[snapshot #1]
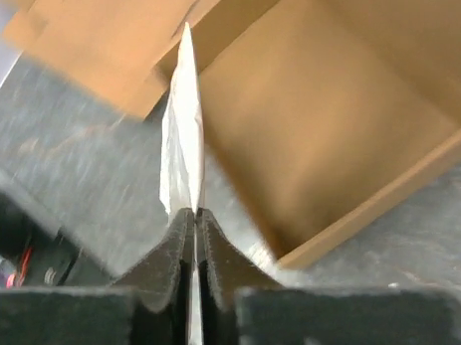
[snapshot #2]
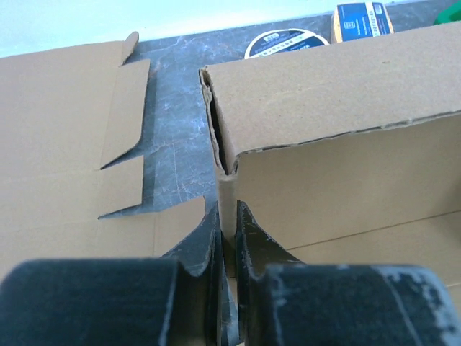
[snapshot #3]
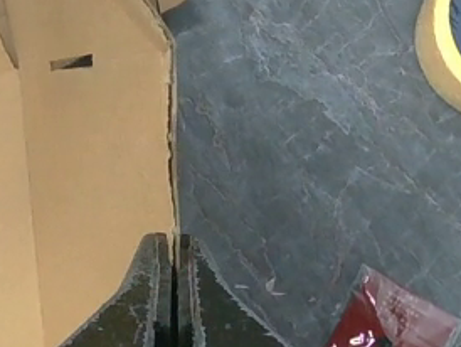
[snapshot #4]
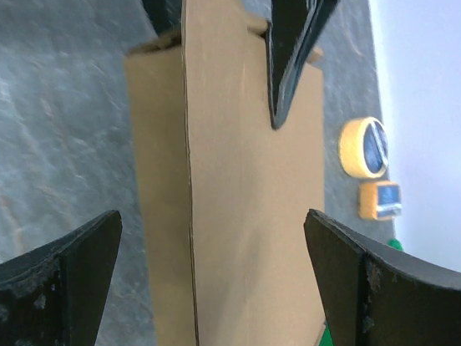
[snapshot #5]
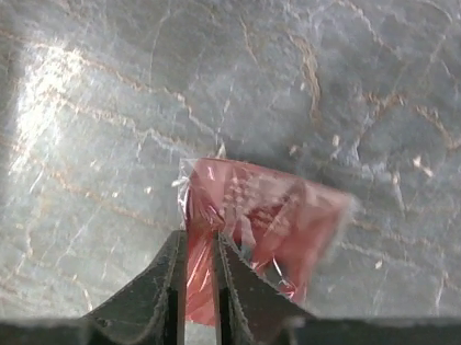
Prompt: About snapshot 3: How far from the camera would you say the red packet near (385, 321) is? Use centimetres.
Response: Roughly 39.2 cm.

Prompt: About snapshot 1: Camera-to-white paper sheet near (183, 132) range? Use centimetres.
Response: 15.9 cm, roughly.

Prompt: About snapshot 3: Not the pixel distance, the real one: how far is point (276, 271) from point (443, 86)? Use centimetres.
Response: They're about 14.8 cm apart.

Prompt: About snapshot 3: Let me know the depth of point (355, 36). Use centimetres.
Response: 41.8 cm from the camera.

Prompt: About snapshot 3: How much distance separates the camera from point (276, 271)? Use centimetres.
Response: The camera is 40.3 cm from point (276, 271).

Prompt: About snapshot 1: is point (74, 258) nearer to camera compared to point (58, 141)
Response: Yep

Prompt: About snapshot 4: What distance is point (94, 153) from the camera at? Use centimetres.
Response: The camera is 30.0 cm from point (94, 153).

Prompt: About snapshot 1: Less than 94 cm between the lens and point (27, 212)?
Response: Yep

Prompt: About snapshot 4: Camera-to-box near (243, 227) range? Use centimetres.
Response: Roughly 16.5 cm.

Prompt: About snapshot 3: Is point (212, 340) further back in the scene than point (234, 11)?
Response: Nope

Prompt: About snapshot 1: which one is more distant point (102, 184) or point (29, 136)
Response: Probably point (29, 136).

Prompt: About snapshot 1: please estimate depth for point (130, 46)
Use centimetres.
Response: The depth is 52.4 cm.

